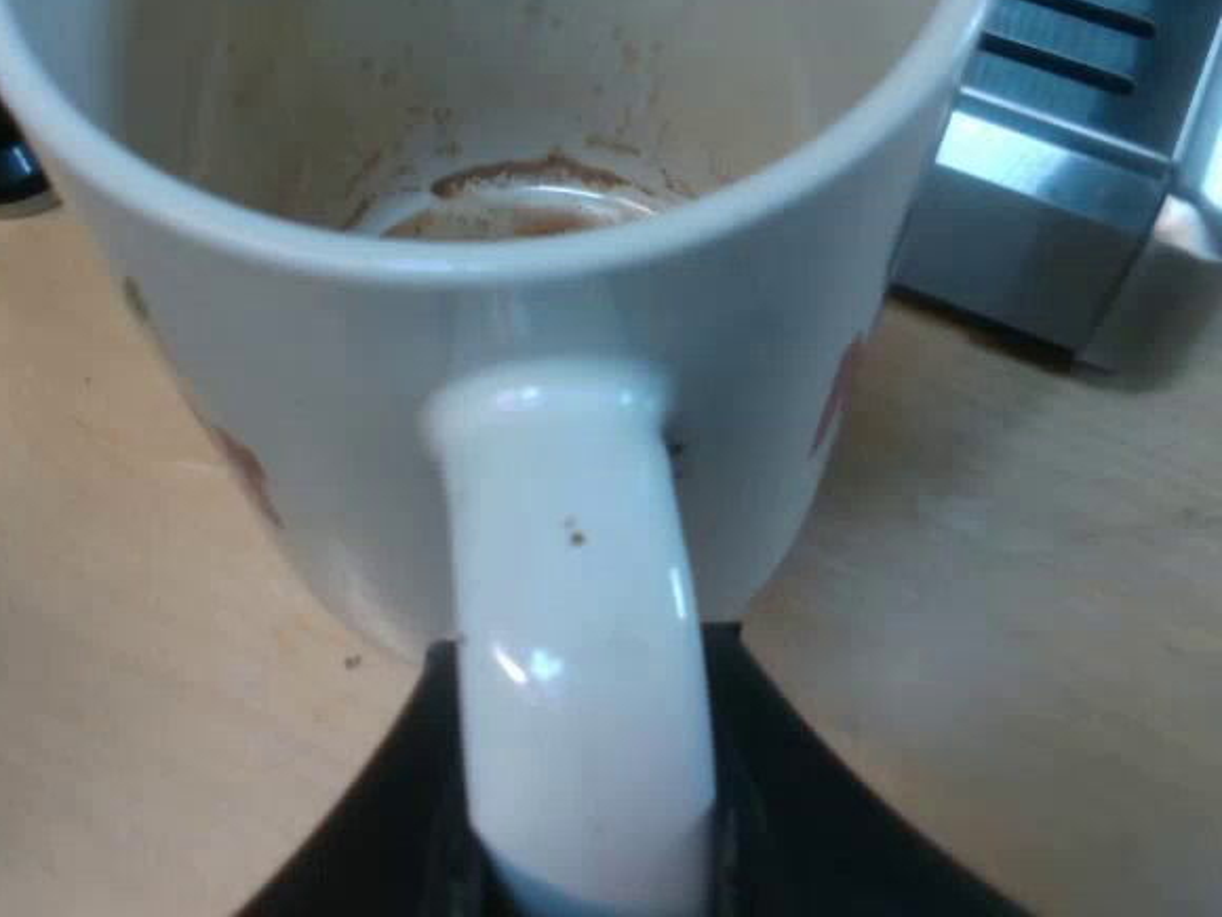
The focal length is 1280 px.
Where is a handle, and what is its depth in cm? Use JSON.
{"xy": [582, 684], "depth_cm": 8.0}
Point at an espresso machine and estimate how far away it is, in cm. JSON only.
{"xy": [1065, 226], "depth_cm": 26.1}
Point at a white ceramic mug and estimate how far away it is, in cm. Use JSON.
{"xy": [540, 452], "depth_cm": 8.8}
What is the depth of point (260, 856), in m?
0.267
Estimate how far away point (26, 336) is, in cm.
32.0
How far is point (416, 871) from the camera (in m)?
0.072
